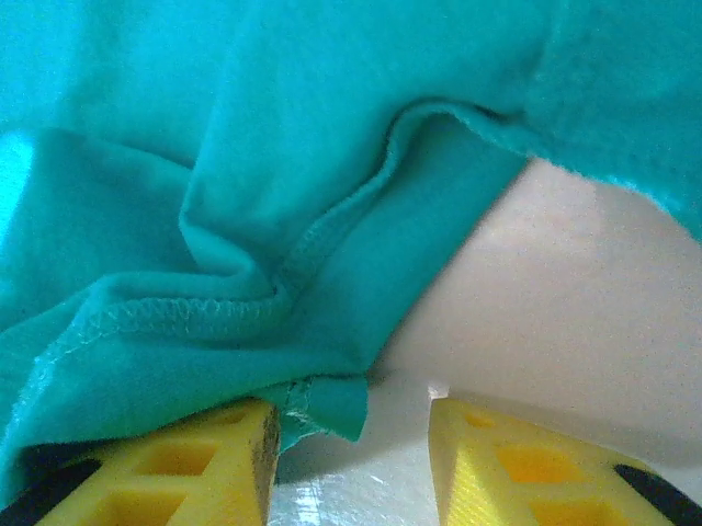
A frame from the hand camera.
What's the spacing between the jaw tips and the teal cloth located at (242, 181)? The gap from the gripper tips to the teal cloth located at (242, 181) is around 56 mm.
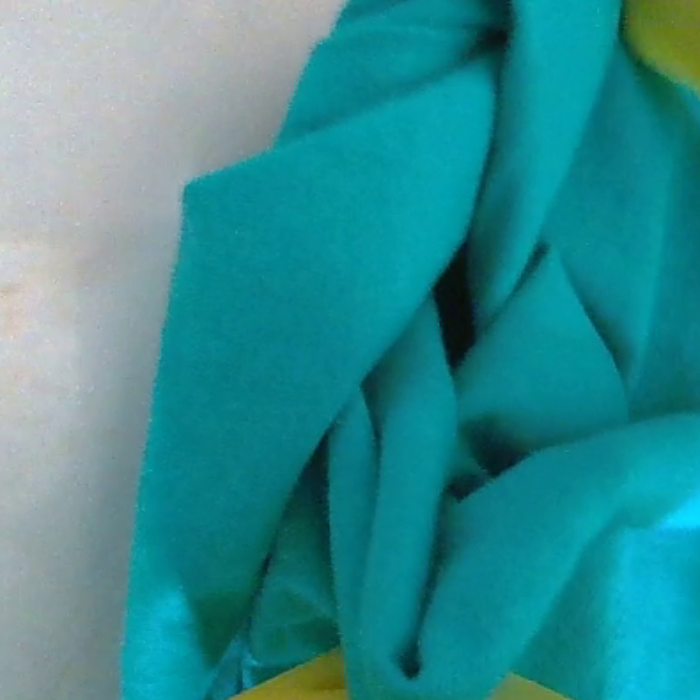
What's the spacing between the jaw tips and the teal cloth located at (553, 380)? The gap from the gripper tips to the teal cloth located at (553, 380) is around 49 mm.
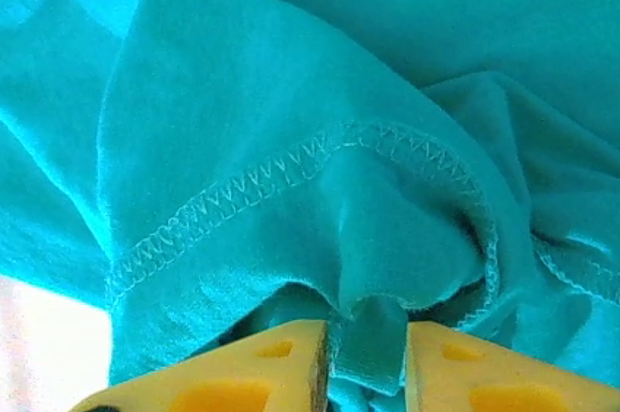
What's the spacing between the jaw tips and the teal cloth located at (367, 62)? The gap from the gripper tips to the teal cloth located at (367, 62) is around 68 mm.
